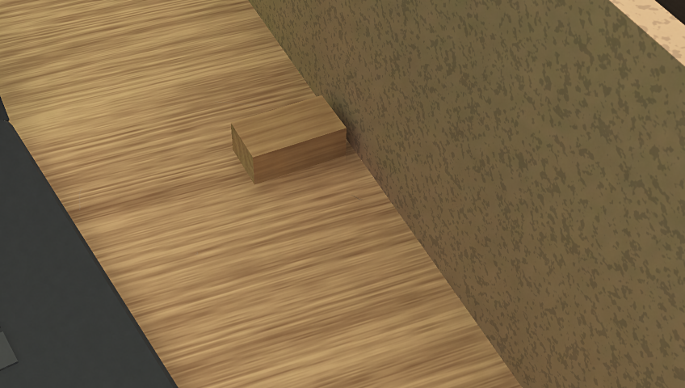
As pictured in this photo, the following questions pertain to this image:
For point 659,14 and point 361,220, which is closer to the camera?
point 659,14

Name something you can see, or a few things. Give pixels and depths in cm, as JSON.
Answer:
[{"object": "block", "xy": [288, 139], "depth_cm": 45.3}]

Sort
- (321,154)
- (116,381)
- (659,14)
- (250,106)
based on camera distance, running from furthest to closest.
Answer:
(250,106) > (321,154) > (116,381) > (659,14)

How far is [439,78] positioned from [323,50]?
0.115m

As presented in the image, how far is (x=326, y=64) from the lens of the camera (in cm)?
47.4

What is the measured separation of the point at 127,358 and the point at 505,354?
0.141 meters

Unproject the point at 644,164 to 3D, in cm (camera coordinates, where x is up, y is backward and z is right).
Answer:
(0.8, -27.0, 8.0)

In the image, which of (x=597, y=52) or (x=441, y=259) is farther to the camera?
(x=441, y=259)

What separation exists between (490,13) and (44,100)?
0.853 ft

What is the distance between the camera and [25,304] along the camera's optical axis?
0.391m

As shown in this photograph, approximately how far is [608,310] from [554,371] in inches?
2.06

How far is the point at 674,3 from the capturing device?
0.414 metres

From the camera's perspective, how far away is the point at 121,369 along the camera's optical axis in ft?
1.213

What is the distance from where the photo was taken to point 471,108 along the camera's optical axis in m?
0.352

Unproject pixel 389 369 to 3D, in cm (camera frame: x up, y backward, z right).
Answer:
(-6.6, -38.6, 1.8)

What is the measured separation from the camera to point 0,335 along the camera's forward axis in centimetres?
37.9

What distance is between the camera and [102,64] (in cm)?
51.7

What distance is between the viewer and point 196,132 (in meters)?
0.481
